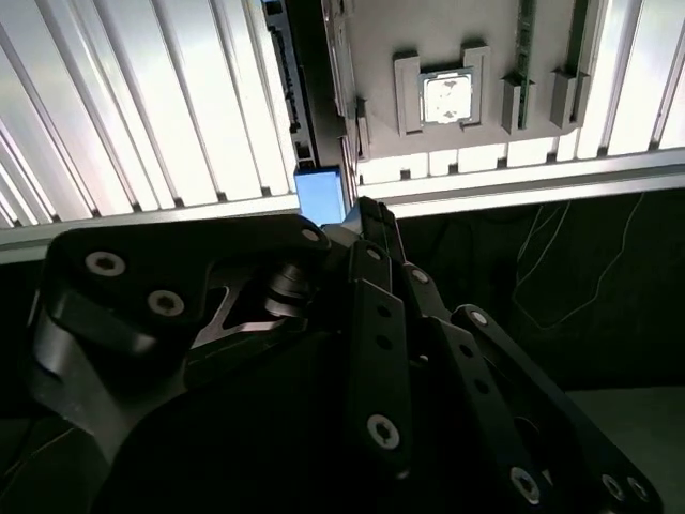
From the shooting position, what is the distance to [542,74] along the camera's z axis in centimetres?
29.9

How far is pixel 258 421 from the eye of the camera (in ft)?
0.216

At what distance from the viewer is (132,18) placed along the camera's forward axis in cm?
29.1

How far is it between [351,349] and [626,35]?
33.8 cm

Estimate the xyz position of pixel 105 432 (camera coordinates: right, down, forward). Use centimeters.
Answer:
(-3.8, 2.8, 6.7)

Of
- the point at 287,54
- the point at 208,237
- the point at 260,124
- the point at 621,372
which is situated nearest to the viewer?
the point at 208,237

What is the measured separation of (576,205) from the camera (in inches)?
51.83

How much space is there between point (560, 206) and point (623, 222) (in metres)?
0.229

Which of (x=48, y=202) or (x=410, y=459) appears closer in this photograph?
(x=410, y=459)

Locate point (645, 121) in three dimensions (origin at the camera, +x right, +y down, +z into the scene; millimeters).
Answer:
(237, -104, 325)

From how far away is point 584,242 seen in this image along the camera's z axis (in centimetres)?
138.8

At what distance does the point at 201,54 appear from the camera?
11.96 inches

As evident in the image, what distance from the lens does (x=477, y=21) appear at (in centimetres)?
28.4

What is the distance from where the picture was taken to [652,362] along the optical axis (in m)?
1.704

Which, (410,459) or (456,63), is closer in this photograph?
(410,459)

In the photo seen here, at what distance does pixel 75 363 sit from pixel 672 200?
1.649 m

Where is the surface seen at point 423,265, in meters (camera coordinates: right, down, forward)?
(0.275, 0.033, 1.421)

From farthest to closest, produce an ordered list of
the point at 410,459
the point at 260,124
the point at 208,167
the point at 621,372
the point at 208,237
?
the point at 621,372, the point at 208,167, the point at 260,124, the point at 208,237, the point at 410,459

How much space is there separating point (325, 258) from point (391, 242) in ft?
0.115

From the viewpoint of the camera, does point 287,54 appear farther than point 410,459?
Yes

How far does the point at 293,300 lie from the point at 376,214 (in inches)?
2.24

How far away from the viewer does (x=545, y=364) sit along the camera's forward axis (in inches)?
67.10

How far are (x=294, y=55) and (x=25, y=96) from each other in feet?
0.921
